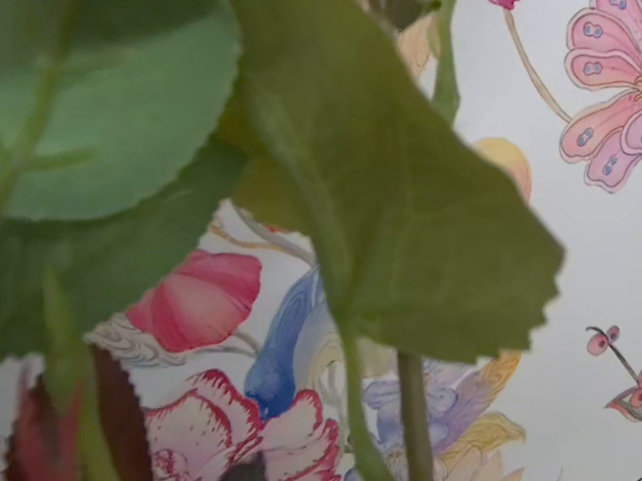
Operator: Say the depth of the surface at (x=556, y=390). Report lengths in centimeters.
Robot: roughly 32 cm
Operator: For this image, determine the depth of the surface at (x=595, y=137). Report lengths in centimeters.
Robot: roughly 26 cm
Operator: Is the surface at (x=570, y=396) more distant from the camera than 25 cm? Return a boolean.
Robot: true
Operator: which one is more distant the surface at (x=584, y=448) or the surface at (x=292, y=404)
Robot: the surface at (x=584, y=448)
